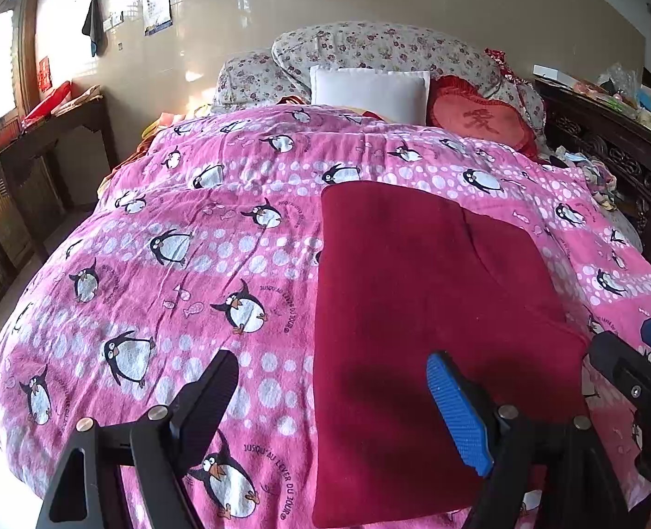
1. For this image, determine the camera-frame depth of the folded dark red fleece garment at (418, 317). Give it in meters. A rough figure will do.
Its depth is about 0.16 m.
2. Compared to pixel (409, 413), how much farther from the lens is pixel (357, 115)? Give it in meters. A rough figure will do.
Roughly 0.45 m farther from the camera.
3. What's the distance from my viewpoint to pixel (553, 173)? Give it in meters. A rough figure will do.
Roughly 0.56 m.
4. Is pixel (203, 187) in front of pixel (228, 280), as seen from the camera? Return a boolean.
False
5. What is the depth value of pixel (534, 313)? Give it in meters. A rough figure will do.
0.15 m, roughly.
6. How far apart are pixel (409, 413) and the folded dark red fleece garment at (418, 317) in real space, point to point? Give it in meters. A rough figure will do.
Looks like 0.06 m.
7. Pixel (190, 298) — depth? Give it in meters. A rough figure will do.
The depth is 0.24 m.
